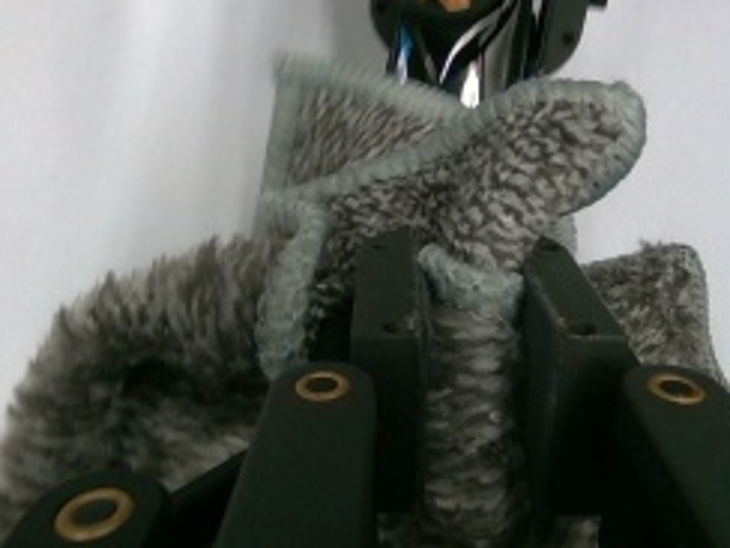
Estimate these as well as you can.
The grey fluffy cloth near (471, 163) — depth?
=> Approximately 0.098 m.
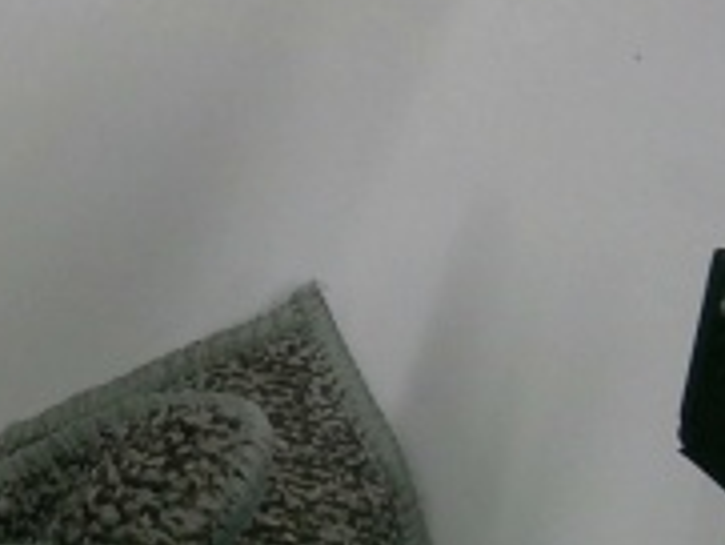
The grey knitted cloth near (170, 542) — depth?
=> Approximately 0.095 m.
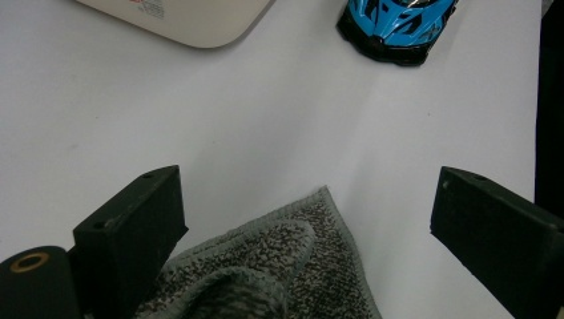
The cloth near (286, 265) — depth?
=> Approximately 0.102 m.
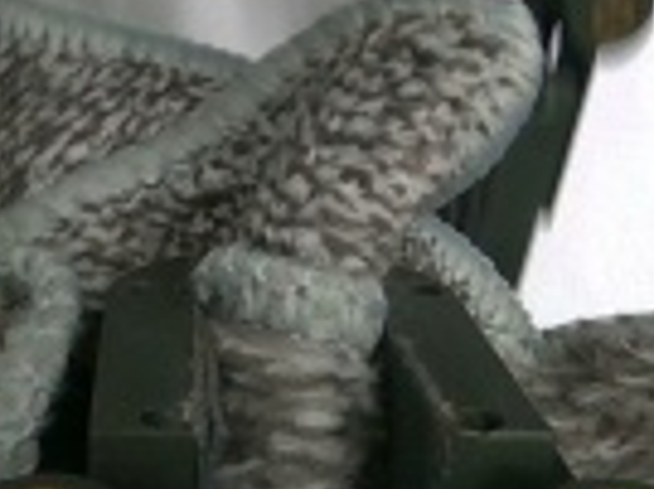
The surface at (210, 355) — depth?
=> Approximately 0.081 m.
